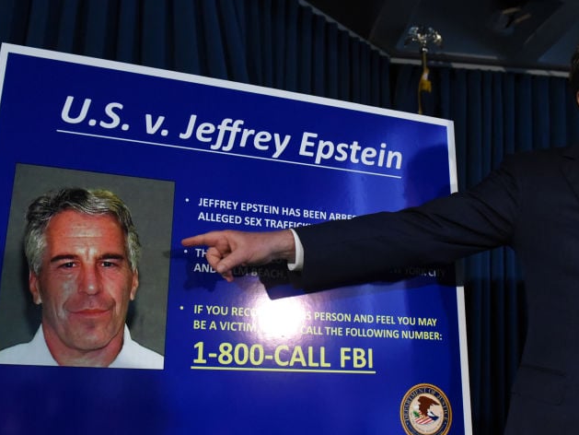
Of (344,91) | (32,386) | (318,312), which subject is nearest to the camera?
(32,386)

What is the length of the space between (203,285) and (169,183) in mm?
261

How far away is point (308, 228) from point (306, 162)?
26cm

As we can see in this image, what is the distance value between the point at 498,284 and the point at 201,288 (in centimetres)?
246

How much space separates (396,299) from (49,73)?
1.03 meters

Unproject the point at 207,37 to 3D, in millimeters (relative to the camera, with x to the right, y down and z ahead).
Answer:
(-347, -765, 2698)

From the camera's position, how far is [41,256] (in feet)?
4.61

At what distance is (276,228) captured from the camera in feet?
5.29

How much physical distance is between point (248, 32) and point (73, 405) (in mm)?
2125

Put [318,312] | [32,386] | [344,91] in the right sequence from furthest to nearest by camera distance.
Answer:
[344,91] → [318,312] → [32,386]

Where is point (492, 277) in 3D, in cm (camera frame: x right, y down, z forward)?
(114, 34, 353)

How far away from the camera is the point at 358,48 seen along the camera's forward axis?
367 cm

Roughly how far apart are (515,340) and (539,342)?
2153 mm

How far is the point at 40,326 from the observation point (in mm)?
1368

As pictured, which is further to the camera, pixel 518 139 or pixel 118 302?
pixel 518 139

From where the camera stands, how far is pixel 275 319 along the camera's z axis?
5.07ft

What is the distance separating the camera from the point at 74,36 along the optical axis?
232 centimetres

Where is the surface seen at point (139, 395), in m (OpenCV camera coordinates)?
(-0.33, 0.39, 1.39)

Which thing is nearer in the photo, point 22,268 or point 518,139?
point 22,268

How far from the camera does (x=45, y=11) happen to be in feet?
7.30

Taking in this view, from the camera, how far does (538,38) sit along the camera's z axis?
3630mm

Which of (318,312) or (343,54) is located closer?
(318,312)

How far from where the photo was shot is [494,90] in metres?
3.91
